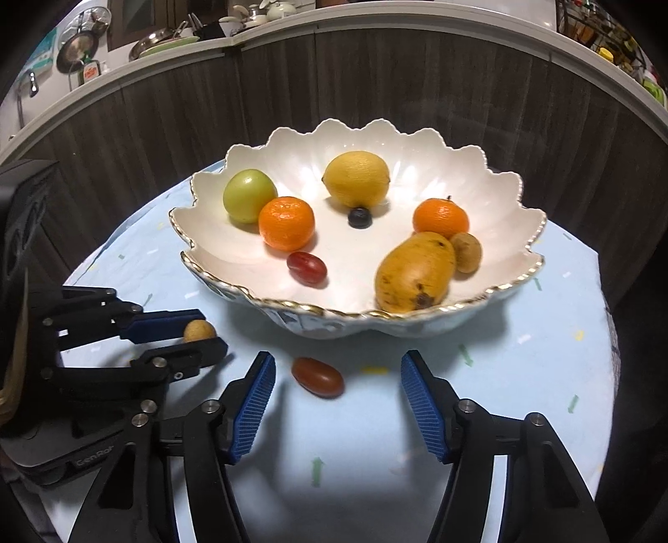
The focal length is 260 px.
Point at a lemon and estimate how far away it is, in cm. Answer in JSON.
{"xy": [355, 178], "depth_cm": 20.3}
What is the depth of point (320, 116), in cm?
64.3
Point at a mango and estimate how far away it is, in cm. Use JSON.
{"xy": [413, 276], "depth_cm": 13.1}
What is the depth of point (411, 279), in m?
0.13
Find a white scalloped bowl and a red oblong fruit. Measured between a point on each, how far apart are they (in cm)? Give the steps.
White scalloped bowl: at (230, 259), depth ≈ 18.1 cm
Red oblong fruit: at (307, 266), depth ≈ 17.1 cm
Gap across the image ≈ 6.0 cm
Depth gap = 18.1 − 17.1 = 1.0 cm
Distance = √(gap across the image² + depth gap²) = √(6.0² + 1.0²) = 6.1 cm
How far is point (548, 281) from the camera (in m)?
0.18
